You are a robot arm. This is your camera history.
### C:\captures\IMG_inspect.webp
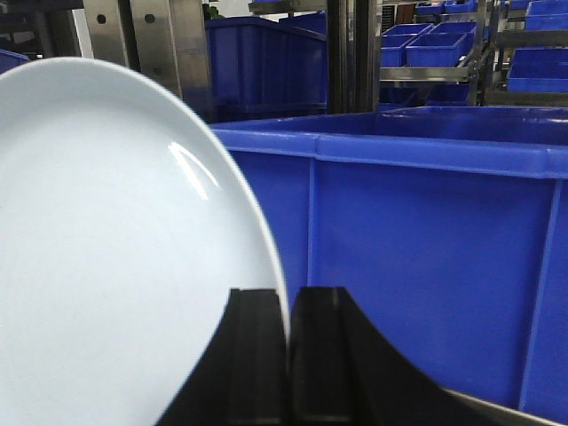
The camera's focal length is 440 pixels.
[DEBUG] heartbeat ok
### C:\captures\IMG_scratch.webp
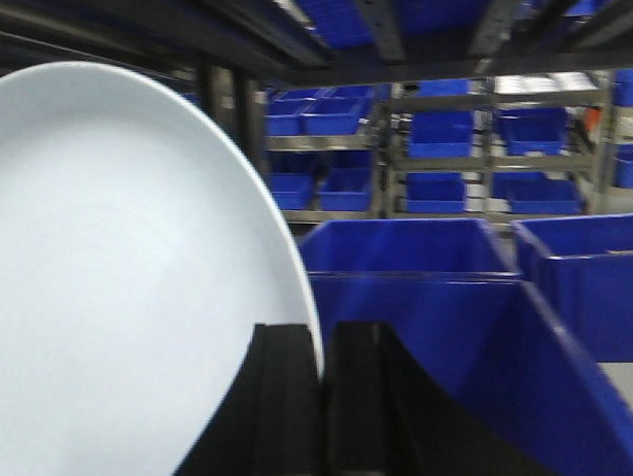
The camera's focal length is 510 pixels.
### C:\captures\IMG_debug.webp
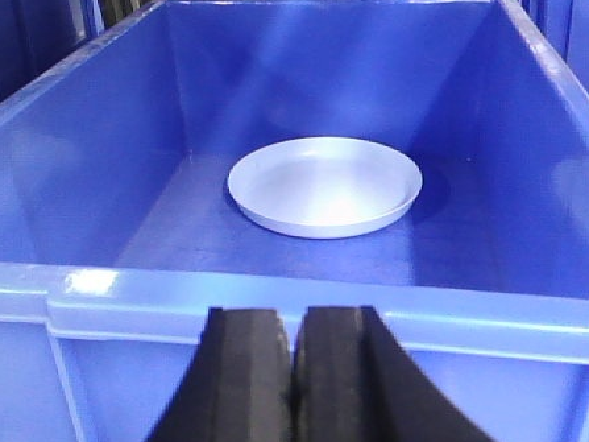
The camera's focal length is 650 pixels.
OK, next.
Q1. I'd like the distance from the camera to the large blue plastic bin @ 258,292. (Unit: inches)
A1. 9.2

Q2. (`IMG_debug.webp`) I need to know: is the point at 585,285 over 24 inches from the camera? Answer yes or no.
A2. No

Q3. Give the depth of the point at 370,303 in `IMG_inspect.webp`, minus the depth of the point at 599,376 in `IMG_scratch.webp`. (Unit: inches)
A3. -3.3

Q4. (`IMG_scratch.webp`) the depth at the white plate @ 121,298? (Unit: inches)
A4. 6.4

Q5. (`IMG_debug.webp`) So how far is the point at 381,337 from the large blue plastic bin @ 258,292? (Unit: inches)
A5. 5.4

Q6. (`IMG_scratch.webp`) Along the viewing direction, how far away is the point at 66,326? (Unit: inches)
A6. 6.7

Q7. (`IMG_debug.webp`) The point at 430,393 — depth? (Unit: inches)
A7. 3.4

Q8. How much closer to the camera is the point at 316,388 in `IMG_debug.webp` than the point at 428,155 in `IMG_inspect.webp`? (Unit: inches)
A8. 6.2

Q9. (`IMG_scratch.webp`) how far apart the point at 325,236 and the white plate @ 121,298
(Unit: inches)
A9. 36.0

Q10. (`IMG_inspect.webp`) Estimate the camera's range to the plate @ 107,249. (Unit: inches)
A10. 6.0

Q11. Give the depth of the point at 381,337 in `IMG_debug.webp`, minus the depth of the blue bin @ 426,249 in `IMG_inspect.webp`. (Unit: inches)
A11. -6.7

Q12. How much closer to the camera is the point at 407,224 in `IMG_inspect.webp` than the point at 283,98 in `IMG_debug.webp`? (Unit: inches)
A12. 15.4

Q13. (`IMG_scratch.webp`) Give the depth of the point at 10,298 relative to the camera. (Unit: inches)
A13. 7.0

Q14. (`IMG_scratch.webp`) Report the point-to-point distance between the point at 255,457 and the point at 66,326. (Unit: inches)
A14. 4.8

